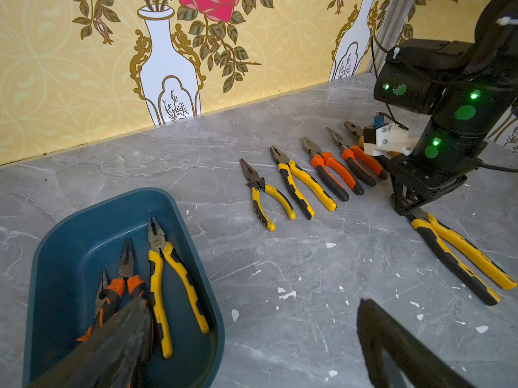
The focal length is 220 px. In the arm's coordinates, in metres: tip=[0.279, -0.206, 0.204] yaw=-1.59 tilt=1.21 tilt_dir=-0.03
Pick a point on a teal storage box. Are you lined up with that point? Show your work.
Teal storage box: at (70, 241)
Where the gripper would land, going straight down: (245, 363)
Error right in the image ~ -0.233 m
Error up in the image ~ 0.118 m
Image right, in the arm's axes = (cos(yaw), sin(yaw)) = (cos(-1.59), sin(-1.59)) = (-0.019, -1.000)
Image up, in the arm's axes = (-sin(yaw), cos(yaw)) = (1.000, -0.019)
Move = error right * image right + error up * image up = -0.233 * (-0.019, -1.000) + 0.118 * (1.000, -0.019) = (0.122, 0.231) m
Goal = tip + move = (0.279, -0.206) + (0.122, 0.231) = (0.401, 0.025) m
Length of the move = sqrt(0.122**2 + 0.231**2) = 0.261 m
Lined up (within 0.02 m)? 0.261 >= 0.02, so no
